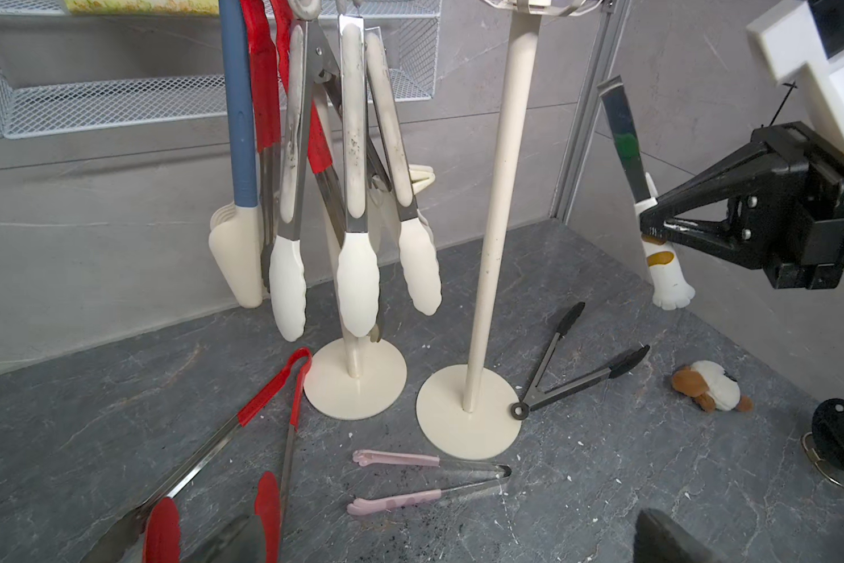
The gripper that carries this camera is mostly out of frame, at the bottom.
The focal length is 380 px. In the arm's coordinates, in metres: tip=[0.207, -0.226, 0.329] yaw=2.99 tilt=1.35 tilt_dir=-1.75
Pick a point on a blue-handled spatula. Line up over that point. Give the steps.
Blue-handled spatula: pixel (239, 114)
Spot straight below the gripper: below the picture
Gap right in the picture ≈ -0.153 m
Gap up in the picture ≈ 0.269 m
Picture right, in the arm's axes = (cos(yaw), sin(yaw)) = (cos(2.99), sin(2.99)) = (-0.989, 0.151)
Picture up, in the arm's axes = (-sin(yaw), cos(yaw)) = (-0.151, -0.989)
Move = gap right × picture right + gap up × picture up = -0.153 × (-0.989, 0.151) + 0.269 × (-0.151, -0.989) = (0.111, -0.289) m
New position = tip + move = (0.207, -0.226) + (0.111, -0.289) = (0.318, -0.515) m
Distance to move = √(0.111² + (-0.289)²) = 0.310 m
Lined up before moving (within 0.02 m)? 0.310 ≥ 0.02, so no
